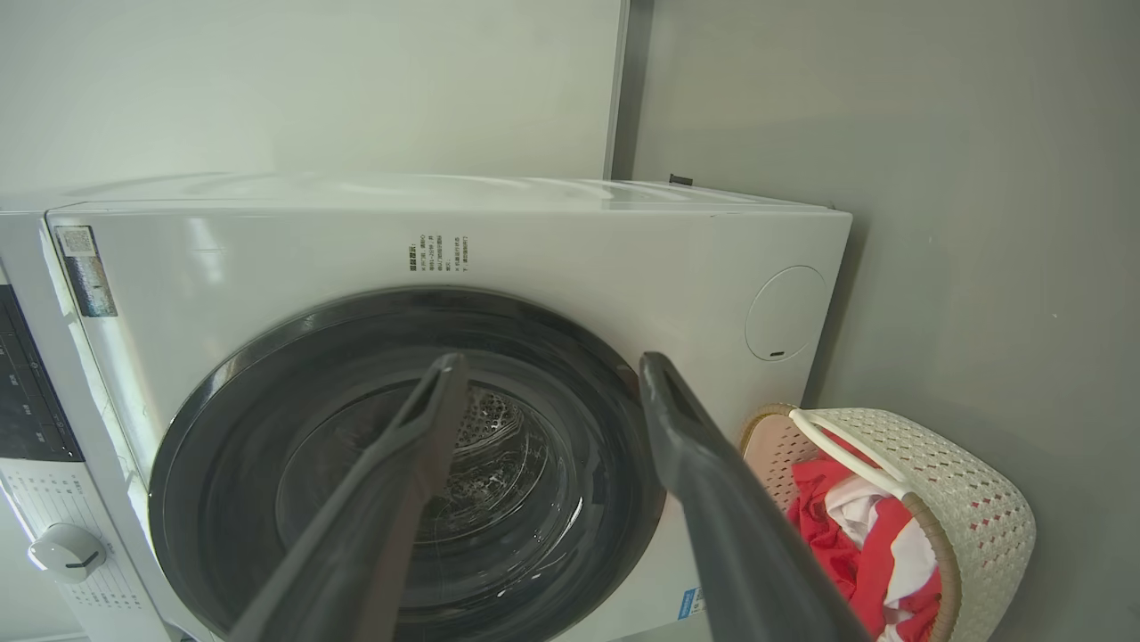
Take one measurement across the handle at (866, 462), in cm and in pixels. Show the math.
Physical size ≈ 11.8 cm
Opposite edges: (793, 410), (909, 492)
Apparent size = √((909 - 793)² + (492 - 410)²) = 142 px
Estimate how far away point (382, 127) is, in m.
0.823
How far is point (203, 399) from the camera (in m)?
0.349
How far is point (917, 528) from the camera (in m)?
0.352
